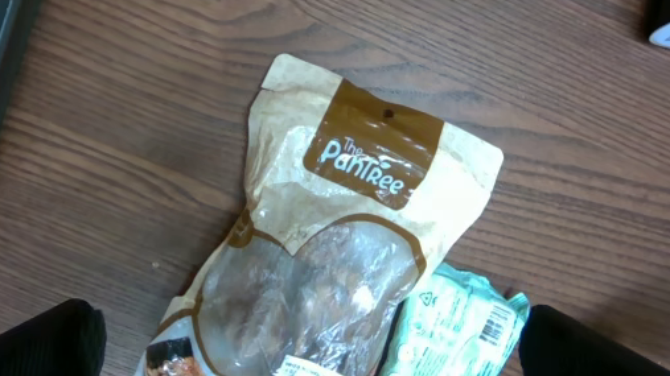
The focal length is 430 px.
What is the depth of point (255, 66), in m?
0.271
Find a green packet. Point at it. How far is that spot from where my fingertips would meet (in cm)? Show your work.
Where the fingertips would meet: pixel (302, 325), depth ≈ 9.5 cm
Green packet: pixel (451, 344), depth ≈ 26.9 cm
Forward = object depth - fingertip depth = 26.9 - 9.5 = 17.4 cm
Right of the fingertips ≈ 9.2 cm
Down from the fingertips ≈ 7.4 cm
Total distance = √(forward² + right² + down²) = √(17.4² + 9.2² + 7.4²) = 21.0 cm
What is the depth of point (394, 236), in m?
0.256
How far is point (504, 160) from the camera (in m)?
0.288
